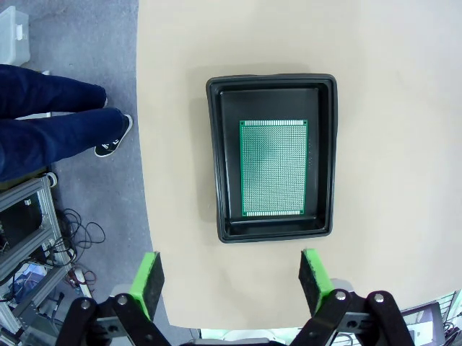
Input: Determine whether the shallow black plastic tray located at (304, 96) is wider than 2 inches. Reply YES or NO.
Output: YES
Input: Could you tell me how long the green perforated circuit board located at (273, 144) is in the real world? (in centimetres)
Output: approximately 11.8 centimetres
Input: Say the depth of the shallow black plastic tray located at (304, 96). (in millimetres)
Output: approximately 283 millimetres
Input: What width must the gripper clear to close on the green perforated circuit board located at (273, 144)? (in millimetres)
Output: approximately 79 millimetres
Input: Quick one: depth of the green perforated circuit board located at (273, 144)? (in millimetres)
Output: approximately 301 millimetres
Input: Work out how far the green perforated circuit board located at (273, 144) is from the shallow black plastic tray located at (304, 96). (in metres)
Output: approximately 0.067 metres
